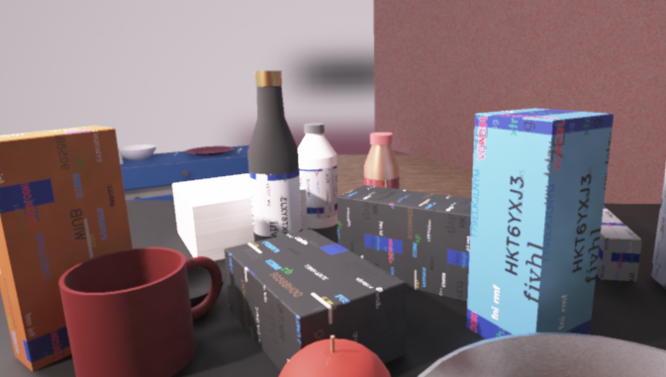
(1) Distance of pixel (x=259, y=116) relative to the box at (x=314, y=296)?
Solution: 260 millimetres
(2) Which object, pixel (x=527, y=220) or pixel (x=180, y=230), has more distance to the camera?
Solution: Pixel (x=180, y=230)
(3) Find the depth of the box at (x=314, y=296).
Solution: 349 millimetres
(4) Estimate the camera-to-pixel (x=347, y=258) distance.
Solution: 416 millimetres
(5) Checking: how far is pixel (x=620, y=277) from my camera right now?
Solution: 491 millimetres
